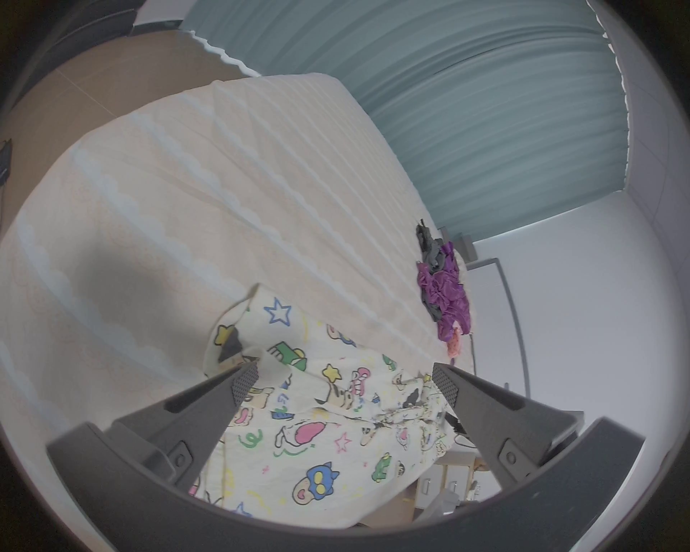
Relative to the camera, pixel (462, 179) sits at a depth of 1.284 m.
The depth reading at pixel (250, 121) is 0.204 m.
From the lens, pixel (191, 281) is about 0.120 m away.
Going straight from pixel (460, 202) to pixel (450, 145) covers 0.571 m.
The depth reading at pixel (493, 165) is 1.093 m.
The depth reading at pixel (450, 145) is 1.075 m.
